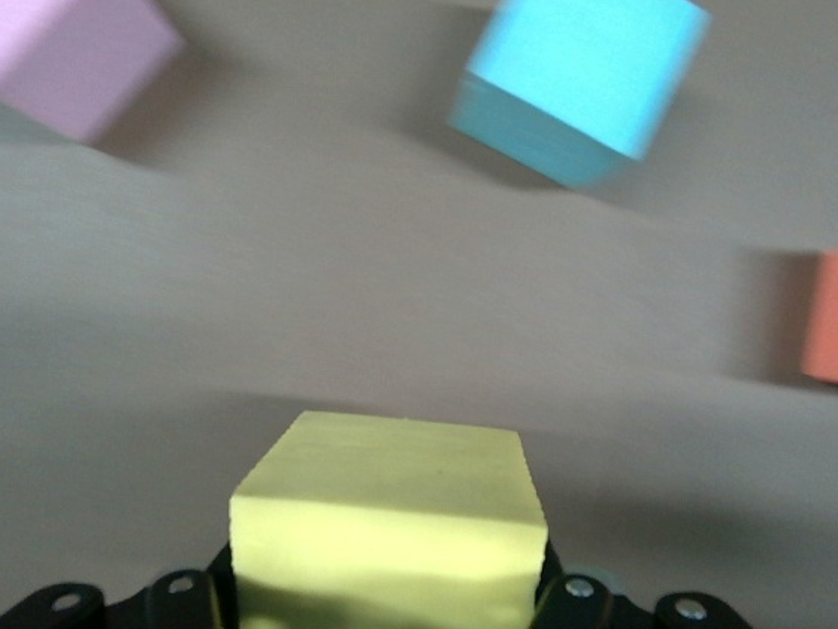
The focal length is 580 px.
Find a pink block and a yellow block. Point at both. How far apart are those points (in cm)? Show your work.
Pink block: pixel (61, 41), depth ≈ 18.9 cm
Yellow block: pixel (387, 537), depth ≈ 11.2 cm
Gap in the image plane ≈ 17.7 cm
Depth gap = 18.9 - 11.2 = 7.7 cm
Straight-line distance = sqrt(gap in the image plane^2 + depth gap^2) = sqrt(17.7^2 + 7.7^2) = 19.3 cm
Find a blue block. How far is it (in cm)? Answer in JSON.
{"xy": [583, 56], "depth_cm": 19.3}
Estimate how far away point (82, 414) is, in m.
0.239
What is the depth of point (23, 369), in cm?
23.7
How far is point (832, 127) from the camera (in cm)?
26.6
